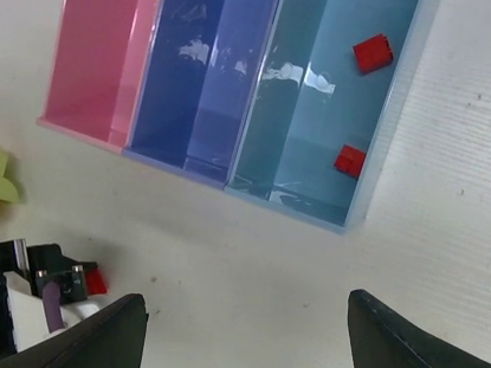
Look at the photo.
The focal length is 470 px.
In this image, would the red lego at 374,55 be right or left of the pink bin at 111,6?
Right
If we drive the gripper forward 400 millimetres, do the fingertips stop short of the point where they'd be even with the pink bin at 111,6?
No
